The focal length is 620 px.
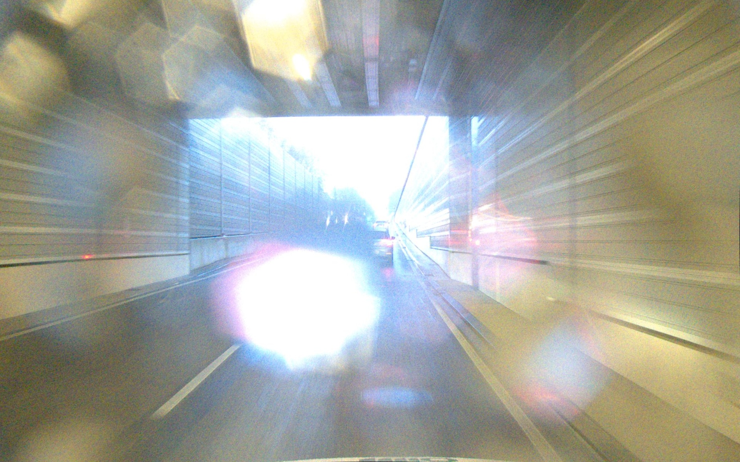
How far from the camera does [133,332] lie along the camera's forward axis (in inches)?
352

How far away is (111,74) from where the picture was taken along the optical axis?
45.1 feet

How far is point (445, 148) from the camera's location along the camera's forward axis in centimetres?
2069

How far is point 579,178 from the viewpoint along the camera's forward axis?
7881 mm

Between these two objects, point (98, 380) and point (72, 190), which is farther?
point (72, 190)

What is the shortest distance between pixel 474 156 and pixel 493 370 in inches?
406

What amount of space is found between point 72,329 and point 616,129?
7.81 meters

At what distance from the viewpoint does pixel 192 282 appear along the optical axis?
16.8 metres

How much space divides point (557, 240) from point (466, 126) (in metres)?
8.92

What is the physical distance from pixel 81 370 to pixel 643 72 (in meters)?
6.40

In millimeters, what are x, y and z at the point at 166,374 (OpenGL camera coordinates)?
(-2169, -1452, -6433)

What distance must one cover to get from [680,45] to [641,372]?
116 inches

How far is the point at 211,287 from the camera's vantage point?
52.1 ft

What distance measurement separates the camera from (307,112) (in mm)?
18792

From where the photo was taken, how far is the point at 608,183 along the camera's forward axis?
6973 mm

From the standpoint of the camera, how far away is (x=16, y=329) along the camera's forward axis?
29.4 feet

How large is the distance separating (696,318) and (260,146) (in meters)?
28.2

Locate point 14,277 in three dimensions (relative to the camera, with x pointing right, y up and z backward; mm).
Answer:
(-5864, -776, -10088)

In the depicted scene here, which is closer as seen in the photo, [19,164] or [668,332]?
[668,332]

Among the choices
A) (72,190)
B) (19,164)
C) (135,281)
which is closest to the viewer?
(19,164)

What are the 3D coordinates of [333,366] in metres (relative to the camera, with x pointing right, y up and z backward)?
(-0.48, -1.50, -7.02)

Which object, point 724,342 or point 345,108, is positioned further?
point 345,108

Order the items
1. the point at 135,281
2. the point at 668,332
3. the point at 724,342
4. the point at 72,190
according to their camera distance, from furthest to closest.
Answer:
the point at 135,281
the point at 72,190
the point at 668,332
the point at 724,342
